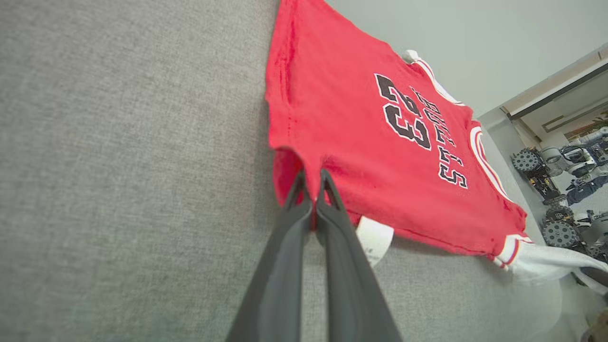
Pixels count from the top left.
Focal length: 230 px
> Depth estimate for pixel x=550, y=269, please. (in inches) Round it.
I'd estimate 9 inches.
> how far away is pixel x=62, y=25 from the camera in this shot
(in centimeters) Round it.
Approximately 11 centimeters.
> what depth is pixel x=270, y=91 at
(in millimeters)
Estimated at 168 millimeters.
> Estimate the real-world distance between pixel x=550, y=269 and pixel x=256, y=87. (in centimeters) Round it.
About 36 centimeters, straight-line.
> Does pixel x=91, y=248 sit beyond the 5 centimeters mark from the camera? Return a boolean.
True
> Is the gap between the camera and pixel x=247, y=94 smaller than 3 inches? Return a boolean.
False
